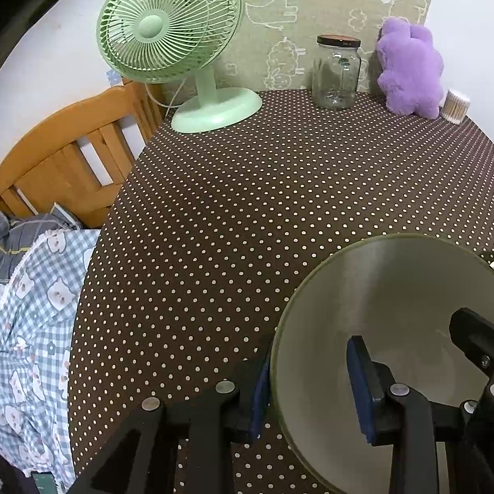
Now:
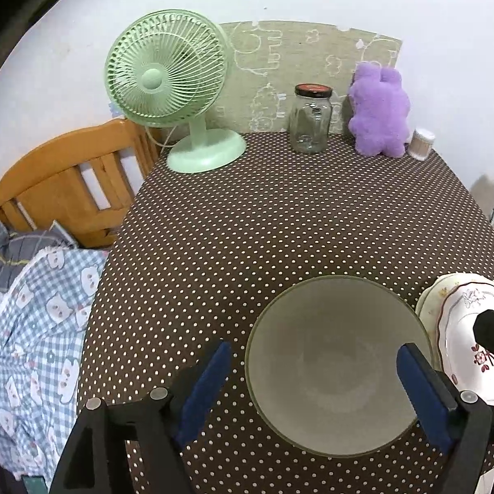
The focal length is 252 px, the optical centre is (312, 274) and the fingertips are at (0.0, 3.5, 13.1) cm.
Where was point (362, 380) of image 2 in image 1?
[431, 384]
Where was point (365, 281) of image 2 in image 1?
[436, 240]
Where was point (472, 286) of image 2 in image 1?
out of view
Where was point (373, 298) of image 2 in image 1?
[448, 262]
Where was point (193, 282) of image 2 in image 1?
[200, 254]
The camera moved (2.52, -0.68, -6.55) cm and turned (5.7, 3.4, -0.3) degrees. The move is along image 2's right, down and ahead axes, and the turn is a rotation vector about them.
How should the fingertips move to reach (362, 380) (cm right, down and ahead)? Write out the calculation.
In image 1: (431, 384)
Lens distortion: too large to triangulate
Depth by eye ≈ 17.5 cm
Right of the camera ≈ 3.7 cm
Down from the camera ≈ 7.9 cm
From the fingertips = (right, down, depth) − fingertips = (3.7, 7.9, 17.5) − (0.0, 3.5, 13.1) = (3.7, 4.4, 4.4) cm
Between the fingers? no
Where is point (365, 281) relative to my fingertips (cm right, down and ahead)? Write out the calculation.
In image 1: (436, 240)
Lens distortion: too large to triangulate
Depth by eye ≈ 18.5 cm
Right of the camera = (x − centre x) × depth ÷ focal length = (365 − 312) × 18.5 ÷ 252 = 3.9 cm
Down from the camera = (y − centre y) × depth ÷ focal length = (281 − 274) × 18.5 ÷ 252 = 0.5 cm
From the fingertips = (right, down, depth) − fingertips = (3.9, 0.5, 18.5) − (0.0, 3.5, 13.1) = (3.9, -3.0, 5.4) cm
Between the fingers? no
